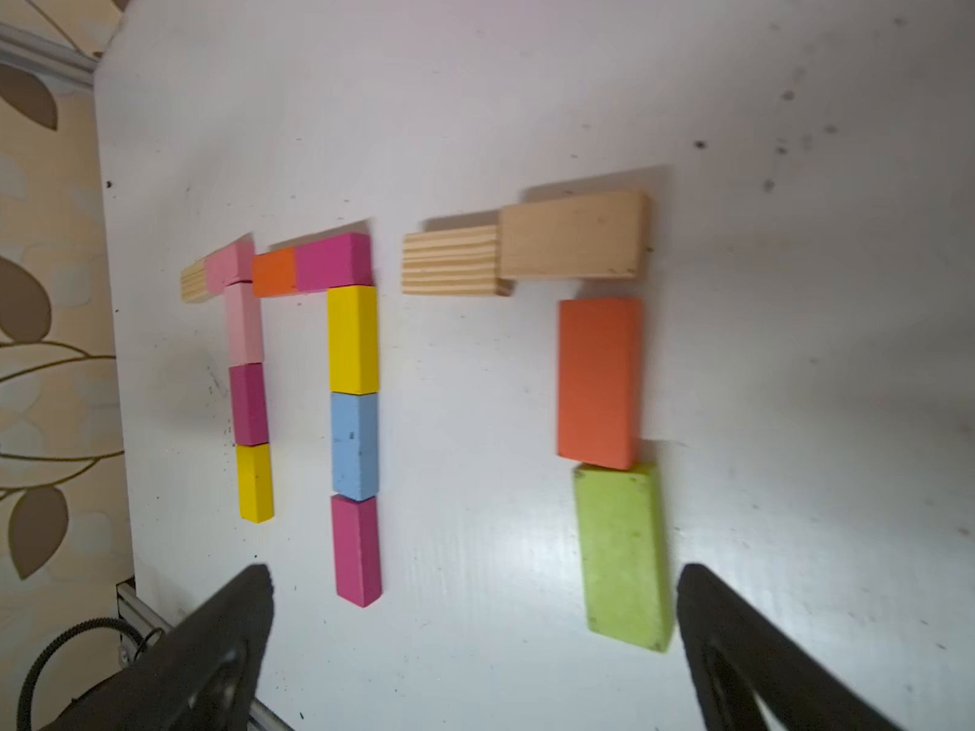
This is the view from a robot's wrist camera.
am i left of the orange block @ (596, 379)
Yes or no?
Yes
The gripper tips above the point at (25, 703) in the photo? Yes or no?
Yes
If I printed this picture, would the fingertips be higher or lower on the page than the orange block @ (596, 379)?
Lower
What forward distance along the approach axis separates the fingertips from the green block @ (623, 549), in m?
0.047 m
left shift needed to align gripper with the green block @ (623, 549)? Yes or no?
No
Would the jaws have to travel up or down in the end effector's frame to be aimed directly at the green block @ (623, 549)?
Down
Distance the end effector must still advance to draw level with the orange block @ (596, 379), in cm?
7.5 cm
